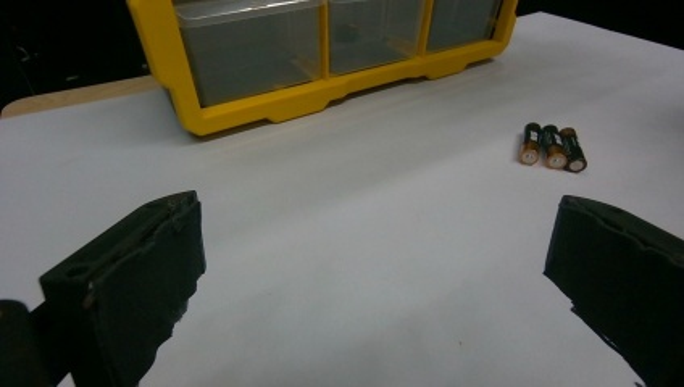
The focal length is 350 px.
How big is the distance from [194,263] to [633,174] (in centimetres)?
33.0

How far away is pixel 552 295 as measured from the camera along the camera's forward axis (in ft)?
0.63

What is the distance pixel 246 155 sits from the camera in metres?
0.28

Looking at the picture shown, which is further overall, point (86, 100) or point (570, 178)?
point (86, 100)

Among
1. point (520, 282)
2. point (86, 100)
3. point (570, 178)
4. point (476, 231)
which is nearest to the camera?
point (520, 282)

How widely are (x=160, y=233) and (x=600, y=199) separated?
0.958 ft

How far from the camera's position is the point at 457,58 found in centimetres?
39.8

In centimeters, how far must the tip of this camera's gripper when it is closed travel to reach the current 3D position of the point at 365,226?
11.6

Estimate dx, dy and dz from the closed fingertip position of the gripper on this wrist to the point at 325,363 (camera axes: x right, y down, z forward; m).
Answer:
(-0.018, 0.073, 0.050)

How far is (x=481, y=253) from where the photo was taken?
213 millimetres

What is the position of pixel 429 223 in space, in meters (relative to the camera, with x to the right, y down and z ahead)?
(0.059, 0.020, 0.231)

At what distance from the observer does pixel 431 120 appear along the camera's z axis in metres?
0.33

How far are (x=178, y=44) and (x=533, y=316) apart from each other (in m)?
0.28

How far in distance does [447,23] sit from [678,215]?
27.0cm

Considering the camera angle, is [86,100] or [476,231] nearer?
[476,231]

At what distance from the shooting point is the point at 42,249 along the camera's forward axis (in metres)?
0.21

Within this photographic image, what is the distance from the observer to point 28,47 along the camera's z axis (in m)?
1.09

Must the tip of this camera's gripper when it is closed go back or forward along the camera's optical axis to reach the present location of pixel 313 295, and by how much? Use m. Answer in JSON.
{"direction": "forward", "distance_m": 0.077}

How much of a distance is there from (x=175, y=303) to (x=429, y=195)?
0.664ft

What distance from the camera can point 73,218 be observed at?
22.6cm

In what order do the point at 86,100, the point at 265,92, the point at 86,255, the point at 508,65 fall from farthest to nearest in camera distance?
the point at 508,65 > the point at 86,100 > the point at 265,92 > the point at 86,255

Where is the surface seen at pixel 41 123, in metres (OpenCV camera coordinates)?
(-0.270, -0.063, 0.312)

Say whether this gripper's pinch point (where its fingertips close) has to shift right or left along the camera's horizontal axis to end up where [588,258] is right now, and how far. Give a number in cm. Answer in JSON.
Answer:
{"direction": "right", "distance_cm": 4.3}

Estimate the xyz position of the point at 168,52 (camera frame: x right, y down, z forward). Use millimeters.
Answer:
(-119, -98, 241)

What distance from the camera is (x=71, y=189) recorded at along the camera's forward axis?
9.73 inches

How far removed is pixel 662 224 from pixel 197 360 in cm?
29.8
